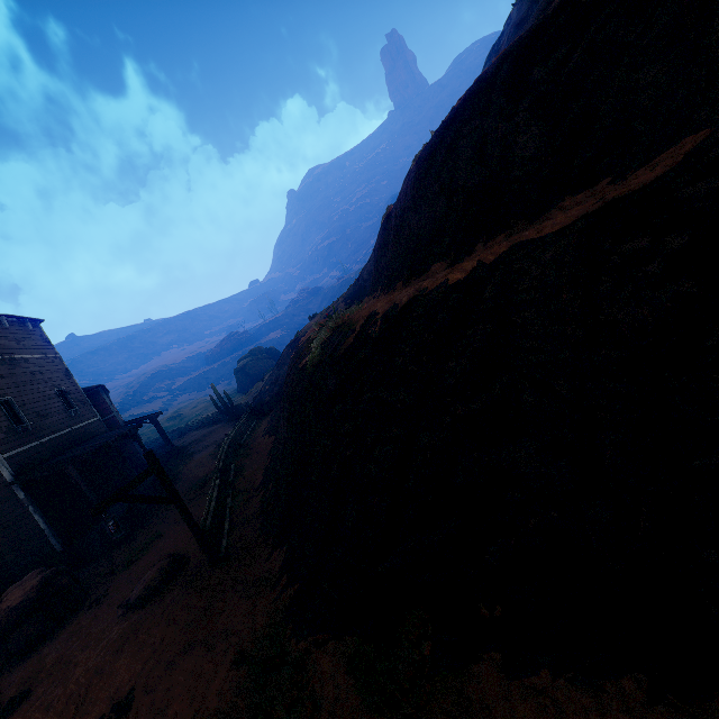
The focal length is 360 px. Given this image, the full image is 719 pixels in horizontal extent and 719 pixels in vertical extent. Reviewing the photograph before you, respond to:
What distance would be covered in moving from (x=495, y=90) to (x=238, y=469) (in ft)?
48.4

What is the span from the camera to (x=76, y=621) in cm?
942

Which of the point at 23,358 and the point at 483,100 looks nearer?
the point at 483,100

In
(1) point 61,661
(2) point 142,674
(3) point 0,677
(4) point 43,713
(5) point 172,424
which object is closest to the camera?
(2) point 142,674

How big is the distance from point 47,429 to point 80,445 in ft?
4.67

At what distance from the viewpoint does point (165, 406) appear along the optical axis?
7062 cm

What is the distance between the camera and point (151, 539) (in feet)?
41.1

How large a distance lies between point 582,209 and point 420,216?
14.2ft

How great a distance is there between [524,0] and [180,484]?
37.1 metres

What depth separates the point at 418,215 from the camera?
26.7 ft

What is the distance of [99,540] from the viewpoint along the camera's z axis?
13578 mm

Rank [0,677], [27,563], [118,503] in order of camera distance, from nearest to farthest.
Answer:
1. [0,677]
2. [27,563]
3. [118,503]

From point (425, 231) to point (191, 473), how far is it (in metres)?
17.7

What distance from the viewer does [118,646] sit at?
715 cm

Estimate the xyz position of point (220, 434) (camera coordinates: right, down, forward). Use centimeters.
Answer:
(-990, 533, 2564)

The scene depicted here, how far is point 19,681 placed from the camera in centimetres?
809

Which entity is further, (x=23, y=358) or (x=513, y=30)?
(x=513, y=30)

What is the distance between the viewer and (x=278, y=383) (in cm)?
2756

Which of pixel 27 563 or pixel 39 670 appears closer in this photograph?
pixel 39 670

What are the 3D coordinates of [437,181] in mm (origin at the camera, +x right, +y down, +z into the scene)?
(1650, -3763, 7598)

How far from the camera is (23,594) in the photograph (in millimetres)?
9531

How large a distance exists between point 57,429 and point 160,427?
9.37 m

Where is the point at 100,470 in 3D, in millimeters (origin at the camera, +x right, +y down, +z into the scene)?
(-12954, 5536, 17984)
